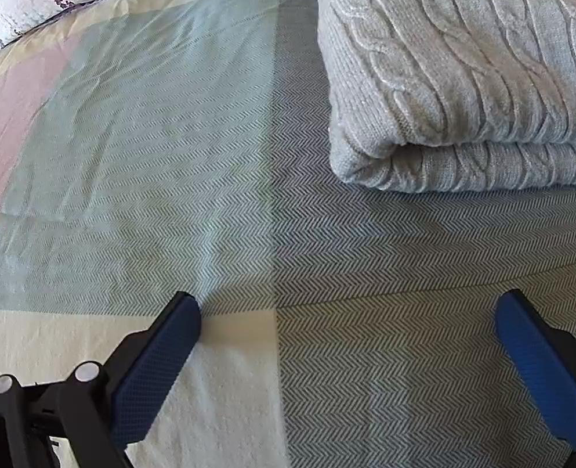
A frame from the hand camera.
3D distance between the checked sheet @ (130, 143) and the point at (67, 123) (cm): 5.5
